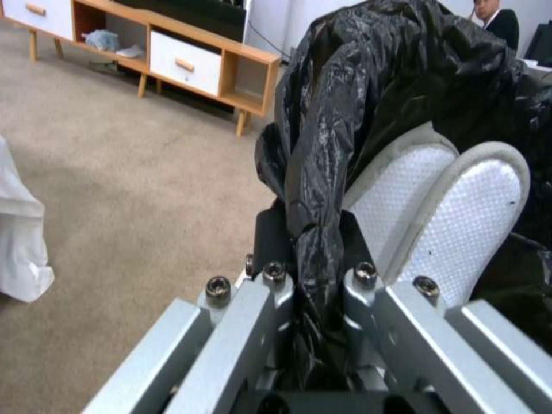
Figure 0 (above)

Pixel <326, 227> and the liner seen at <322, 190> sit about 1 cm from each other.
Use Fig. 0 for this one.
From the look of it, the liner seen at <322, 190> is 10 cm from the camera.
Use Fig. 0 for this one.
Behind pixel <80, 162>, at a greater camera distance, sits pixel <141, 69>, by 61 cm.
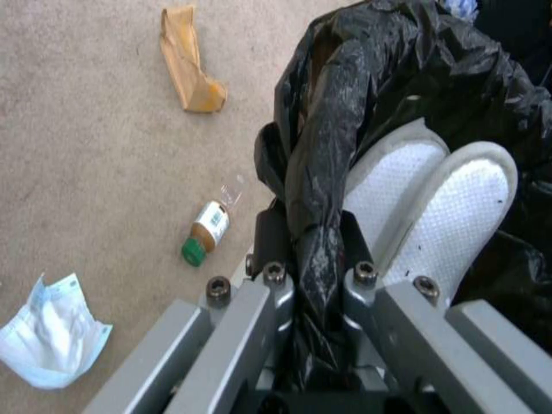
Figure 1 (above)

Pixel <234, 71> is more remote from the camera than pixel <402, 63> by 57 cm.
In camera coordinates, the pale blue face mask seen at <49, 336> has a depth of 35 cm.
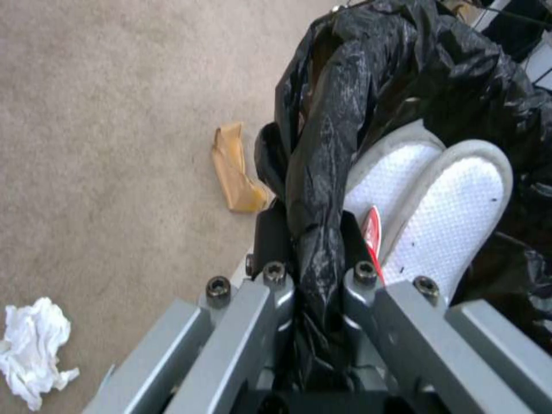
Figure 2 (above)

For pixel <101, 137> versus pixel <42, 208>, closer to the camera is pixel <42, 208>.
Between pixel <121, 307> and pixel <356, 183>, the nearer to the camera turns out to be pixel <356, 183>.
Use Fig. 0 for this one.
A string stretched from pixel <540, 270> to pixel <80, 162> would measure 140 cm.
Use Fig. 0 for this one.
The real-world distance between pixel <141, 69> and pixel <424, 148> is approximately 196 cm.
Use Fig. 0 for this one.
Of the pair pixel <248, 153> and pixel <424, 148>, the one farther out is pixel <248, 153>.
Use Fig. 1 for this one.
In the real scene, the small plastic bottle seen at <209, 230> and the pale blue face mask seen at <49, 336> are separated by 24 cm, point to point.
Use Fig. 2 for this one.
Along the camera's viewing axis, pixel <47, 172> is 49 cm out.
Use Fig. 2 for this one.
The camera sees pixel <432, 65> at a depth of 17 cm.
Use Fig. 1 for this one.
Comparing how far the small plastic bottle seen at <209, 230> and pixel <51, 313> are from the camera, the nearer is pixel <51, 313>.
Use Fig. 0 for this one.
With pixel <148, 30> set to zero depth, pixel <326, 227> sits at -161 cm.
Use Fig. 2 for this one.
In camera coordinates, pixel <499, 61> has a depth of 17 cm.
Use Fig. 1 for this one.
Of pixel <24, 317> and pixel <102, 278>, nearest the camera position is pixel <24, 317>.
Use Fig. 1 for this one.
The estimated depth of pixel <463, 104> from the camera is 19 cm.
